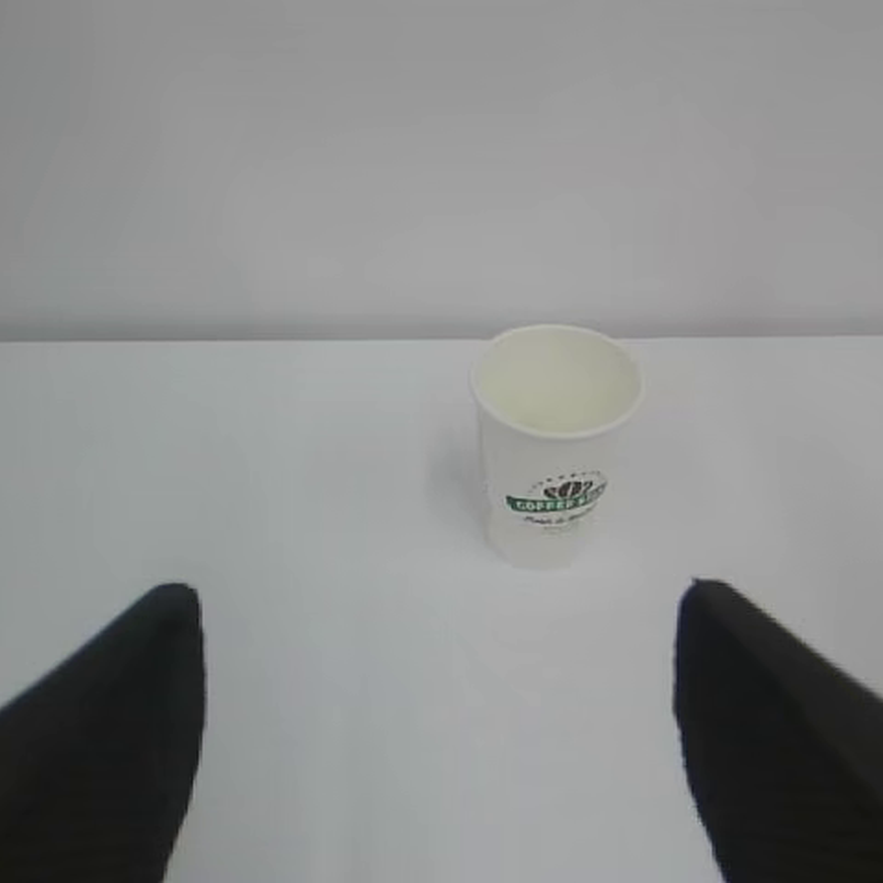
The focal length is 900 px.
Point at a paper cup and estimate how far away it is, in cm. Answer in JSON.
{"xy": [556, 442], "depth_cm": 43.4}
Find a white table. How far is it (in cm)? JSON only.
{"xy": [203, 479], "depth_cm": 57.3}
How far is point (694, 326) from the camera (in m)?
0.721
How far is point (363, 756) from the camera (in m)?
0.432
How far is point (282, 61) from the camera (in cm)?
57.0
